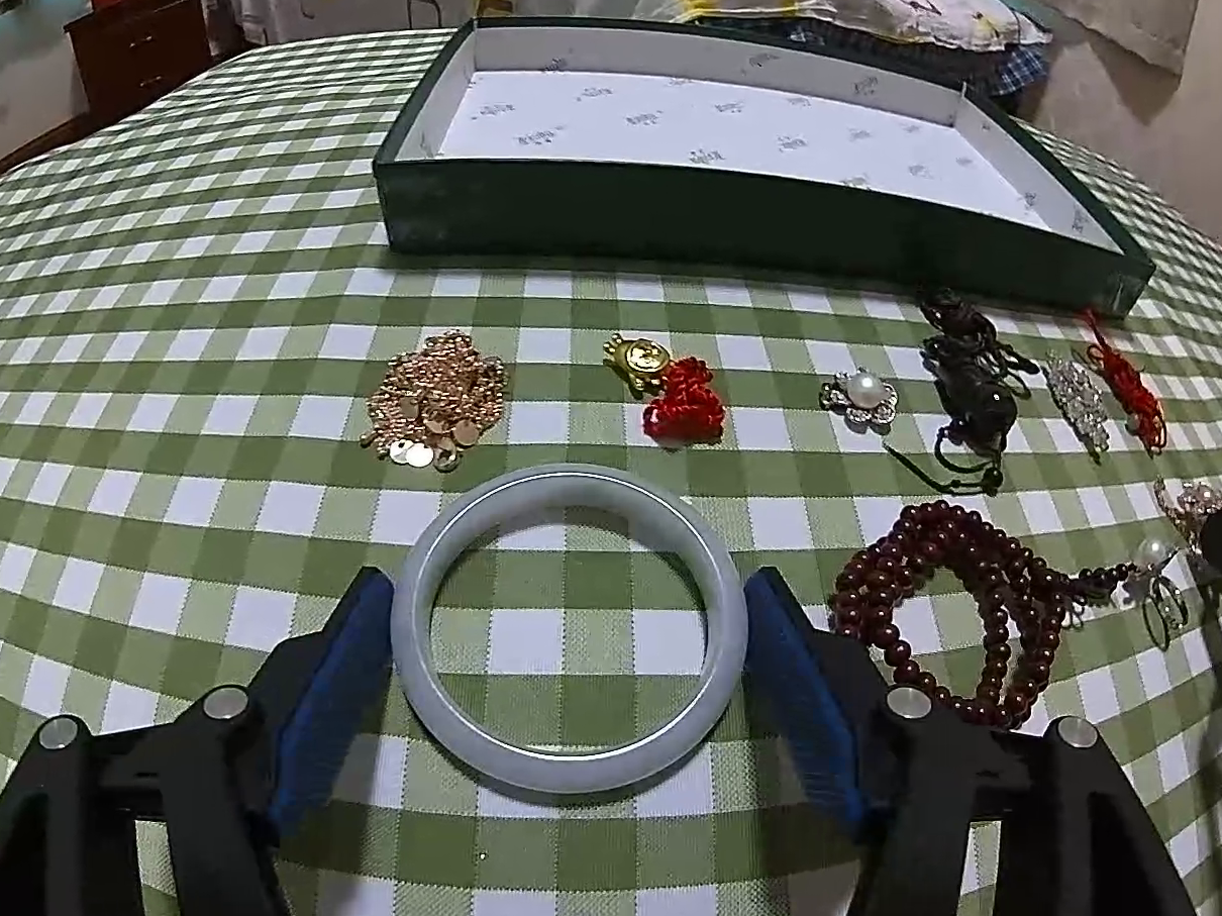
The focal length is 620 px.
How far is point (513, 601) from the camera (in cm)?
12.4
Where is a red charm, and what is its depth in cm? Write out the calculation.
Pixel: (685, 415)
Edge pixels: (684, 358), (684, 442)
Size in pixels = 442 - 358 = 84 px
Actual size ~ 2.1 cm
Distance from the camera = focal length * actual size / size in pixels = 620 * 2.1 / 84 = 15.5 cm
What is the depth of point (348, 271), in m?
0.194
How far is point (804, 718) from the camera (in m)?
0.077
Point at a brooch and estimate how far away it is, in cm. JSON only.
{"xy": [859, 397], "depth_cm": 15.8}
